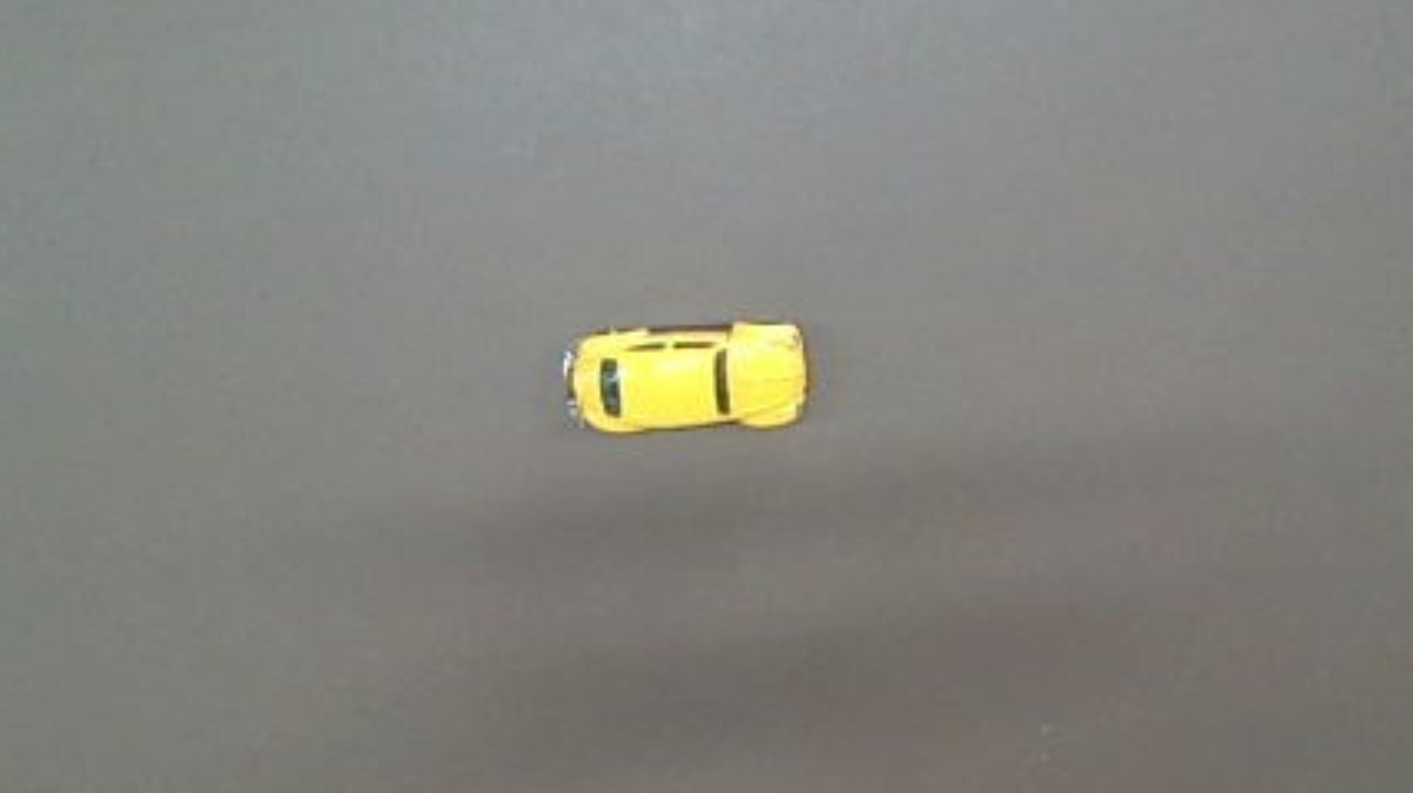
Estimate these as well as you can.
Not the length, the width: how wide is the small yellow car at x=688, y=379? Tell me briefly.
Just about 4 centimeters.

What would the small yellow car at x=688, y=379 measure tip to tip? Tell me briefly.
It comes to about 11 centimeters.

